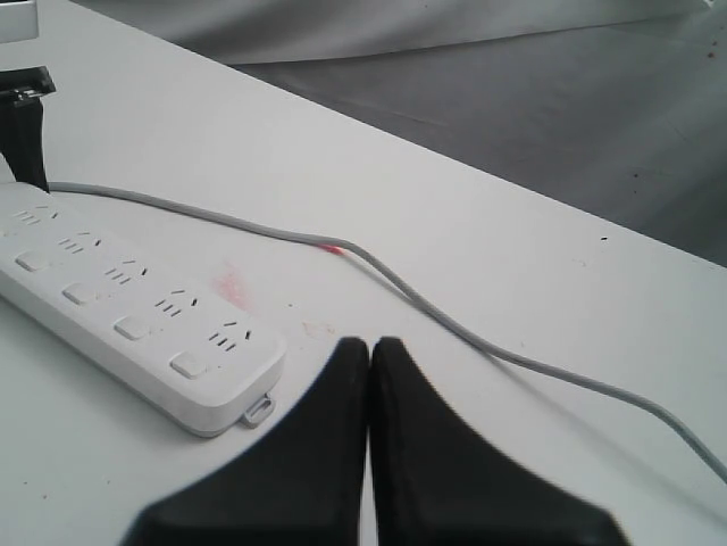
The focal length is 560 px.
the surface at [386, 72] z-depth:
1202 millimetres
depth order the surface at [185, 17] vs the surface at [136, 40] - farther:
The surface at [185, 17]
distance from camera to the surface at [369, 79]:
1222 millimetres
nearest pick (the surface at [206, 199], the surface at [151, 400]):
The surface at [151, 400]
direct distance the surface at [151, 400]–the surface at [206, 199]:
230 millimetres
